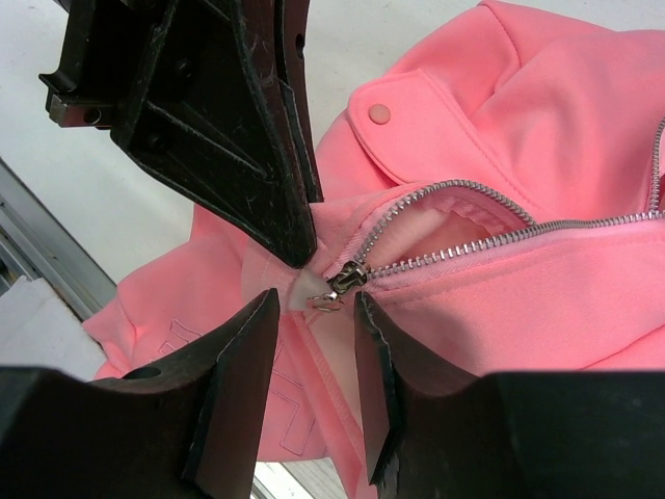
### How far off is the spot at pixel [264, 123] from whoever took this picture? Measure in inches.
5.5

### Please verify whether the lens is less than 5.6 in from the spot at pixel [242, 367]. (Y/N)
Y.

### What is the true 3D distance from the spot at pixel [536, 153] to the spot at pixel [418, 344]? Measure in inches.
8.3

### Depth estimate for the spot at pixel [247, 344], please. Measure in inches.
3.8

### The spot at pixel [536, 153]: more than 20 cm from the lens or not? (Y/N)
Y.

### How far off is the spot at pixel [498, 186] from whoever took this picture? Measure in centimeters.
25.4

